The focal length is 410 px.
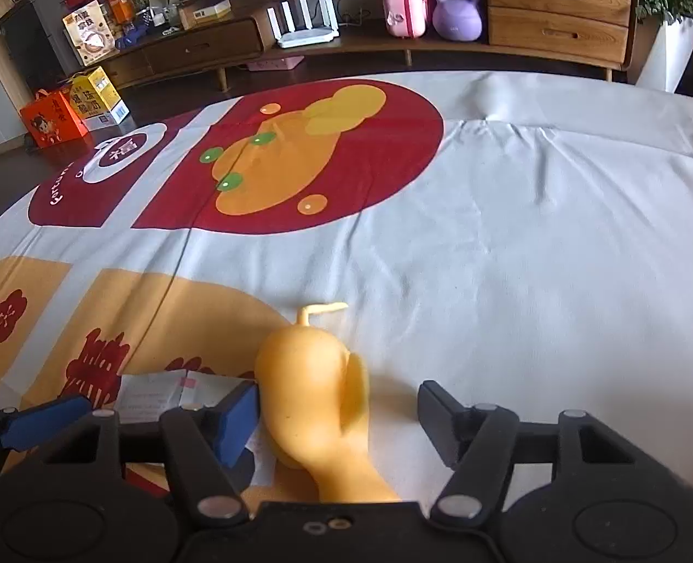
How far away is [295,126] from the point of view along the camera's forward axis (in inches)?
12.30

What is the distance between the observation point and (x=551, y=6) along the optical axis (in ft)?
3.099

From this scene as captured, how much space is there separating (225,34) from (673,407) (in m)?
1.676

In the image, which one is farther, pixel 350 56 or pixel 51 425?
pixel 350 56

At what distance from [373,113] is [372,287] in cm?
17.4

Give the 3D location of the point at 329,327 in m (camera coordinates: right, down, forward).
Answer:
(-0.008, 0.022, 0.190)

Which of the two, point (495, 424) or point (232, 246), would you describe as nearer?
point (495, 424)

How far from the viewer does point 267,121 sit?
1.075 feet

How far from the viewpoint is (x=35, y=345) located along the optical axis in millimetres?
217

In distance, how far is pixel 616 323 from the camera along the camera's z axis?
16.2cm

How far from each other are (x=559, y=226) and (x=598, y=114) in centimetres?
15.2

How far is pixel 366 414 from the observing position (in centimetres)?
14.0

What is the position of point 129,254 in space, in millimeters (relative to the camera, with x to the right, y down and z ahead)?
(-149, -19, 252)

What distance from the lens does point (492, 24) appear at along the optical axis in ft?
3.503

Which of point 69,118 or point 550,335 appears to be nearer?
point 550,335

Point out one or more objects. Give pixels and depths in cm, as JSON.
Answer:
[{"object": "pink case", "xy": [404, 9], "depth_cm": 112.2}, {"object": "low wooden sideboard", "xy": [557, 15], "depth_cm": 96.1}, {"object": "purple kettlebell", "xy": [456, 9], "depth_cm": 107.5}, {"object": "yellow soft toy", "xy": [309, 392], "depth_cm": 13.8}, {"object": "tablecloth", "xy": [541, 277], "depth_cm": 18.5}]

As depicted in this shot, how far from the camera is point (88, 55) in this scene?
148.1 cm

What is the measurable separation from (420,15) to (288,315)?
1.341 metres
